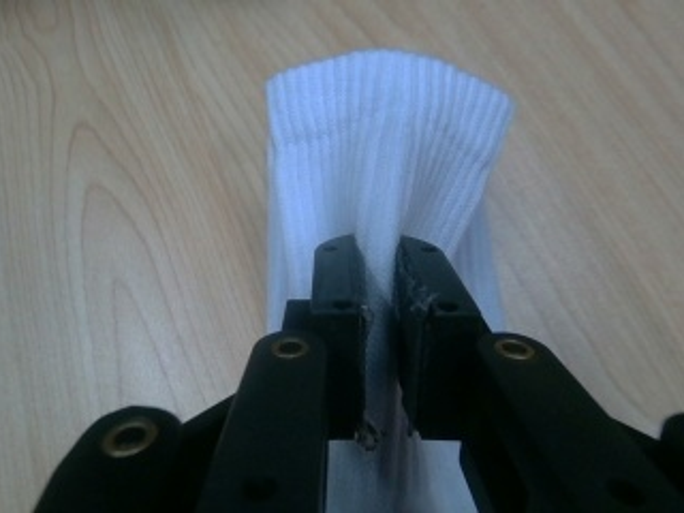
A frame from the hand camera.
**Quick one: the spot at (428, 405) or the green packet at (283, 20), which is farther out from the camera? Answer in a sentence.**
I can't spot any green packet.

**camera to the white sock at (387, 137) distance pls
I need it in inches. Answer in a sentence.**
That's 4.9 in.

